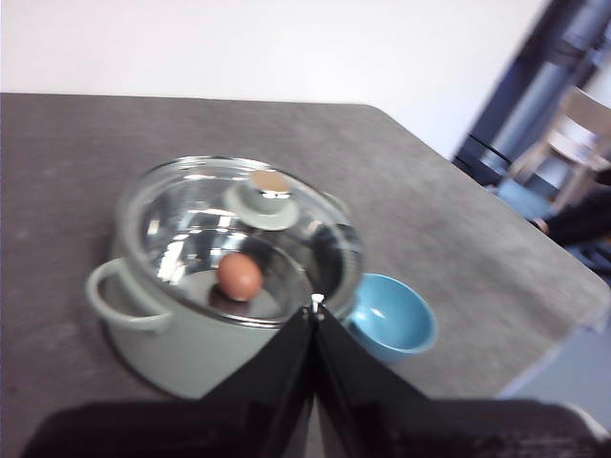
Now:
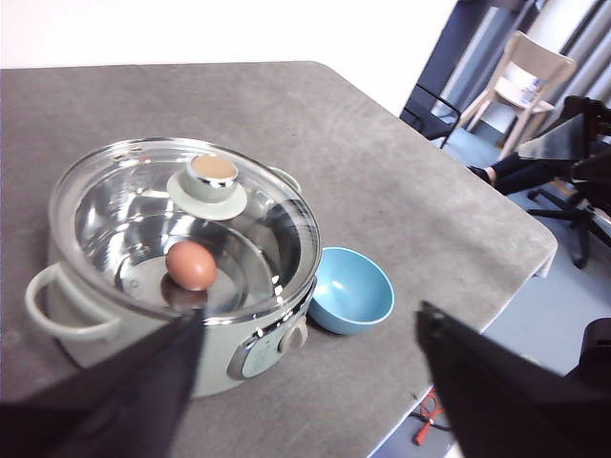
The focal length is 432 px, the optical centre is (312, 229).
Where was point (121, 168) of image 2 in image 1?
[186, 180]
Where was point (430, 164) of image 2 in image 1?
[479, 207]
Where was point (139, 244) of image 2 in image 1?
[194, 255]
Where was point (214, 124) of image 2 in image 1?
[269, 154]
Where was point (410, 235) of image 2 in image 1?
[456, 273]
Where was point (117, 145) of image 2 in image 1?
[185, 160]
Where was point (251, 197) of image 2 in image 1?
[302, 215]
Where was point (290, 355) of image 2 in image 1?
hidden
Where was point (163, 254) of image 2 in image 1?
[213, 268]
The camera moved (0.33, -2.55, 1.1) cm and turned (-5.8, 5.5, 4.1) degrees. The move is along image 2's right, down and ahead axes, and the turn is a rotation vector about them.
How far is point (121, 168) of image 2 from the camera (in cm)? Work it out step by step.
Match in image 1: (186, 180)
Lens distortion: small
Without the rotation = (186, 180) rotated by (5.8, -5.5, -4.1) degrees = (132, 144)
Parallax in y = 144 − 168 = -24 px
Pixels from centre = 144 − 229 = -85 px
Depth = (focal length × move down − pixels from centre × move ahead) / parallax = (432 × (-2.55) − (-85) × 1.1) / (-24) = (-1101.6 − (-93.5)) / (-24) = -1008.1 / (-24) = 42.0 cm
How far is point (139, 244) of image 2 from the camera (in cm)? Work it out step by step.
Match in image 1: (194, 255)
Lens distortion: small
Without the rotation = (194, 255) rotated by (5.8, -5.5, -4.1) degrees = (149, 221)
Parallax in y = 221 − 244 = -23 px
Pixels from centre = 221 − 229 = -8 px
Depth = (focal length × move down − pixels from centre × move ahead) / parallax = (432 × (-2.55) − (-8) × 1.1) / (-23) = (-1101.6 − (-8.8)) / (-23) = -1092.8 / (-23) = 47.5 cm
